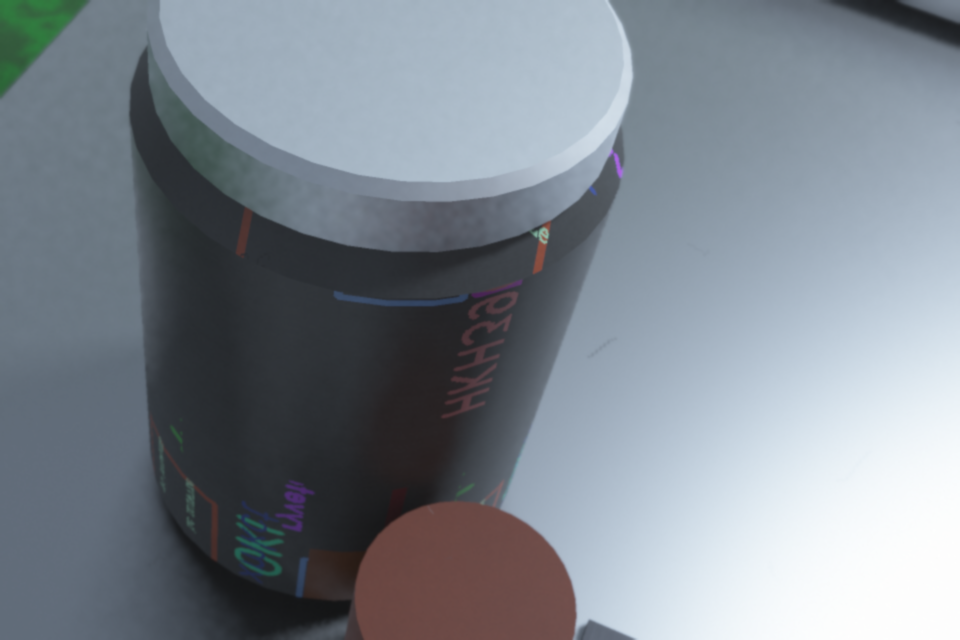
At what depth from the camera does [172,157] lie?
0.637 feet

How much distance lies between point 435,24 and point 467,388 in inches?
2.45

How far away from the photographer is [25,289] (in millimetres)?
313

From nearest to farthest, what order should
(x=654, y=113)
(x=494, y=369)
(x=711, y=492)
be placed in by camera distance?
(x=494, y=369)
(x=711, y=492)
(x=654, y=113)

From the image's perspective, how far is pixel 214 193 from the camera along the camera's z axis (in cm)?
19.0

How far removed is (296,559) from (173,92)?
4.34 inches

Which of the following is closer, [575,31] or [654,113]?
[575,31]

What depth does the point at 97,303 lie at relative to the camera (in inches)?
12.36

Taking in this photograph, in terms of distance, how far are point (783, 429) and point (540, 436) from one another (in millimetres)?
67

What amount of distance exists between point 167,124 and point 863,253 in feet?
0.817

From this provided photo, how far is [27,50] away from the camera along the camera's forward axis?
1.526 metres

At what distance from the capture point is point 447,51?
0.196 metres

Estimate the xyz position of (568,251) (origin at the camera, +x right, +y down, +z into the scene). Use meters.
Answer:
(0.015, -0.011, 0.201)

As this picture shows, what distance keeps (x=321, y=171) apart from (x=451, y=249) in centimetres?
2.4

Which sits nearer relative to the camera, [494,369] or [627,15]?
[494,369]

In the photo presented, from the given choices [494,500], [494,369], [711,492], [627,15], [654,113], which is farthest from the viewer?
[627,15]

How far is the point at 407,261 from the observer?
18.8 cm

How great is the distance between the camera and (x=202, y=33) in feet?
0.620

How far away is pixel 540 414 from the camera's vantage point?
0.316 meters

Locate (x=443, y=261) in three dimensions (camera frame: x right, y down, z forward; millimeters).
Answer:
(-6, -9, 190)

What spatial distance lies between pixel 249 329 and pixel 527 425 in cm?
7.5

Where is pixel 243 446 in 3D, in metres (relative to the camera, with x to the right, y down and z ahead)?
(-0.044, 0.024, 0.228)
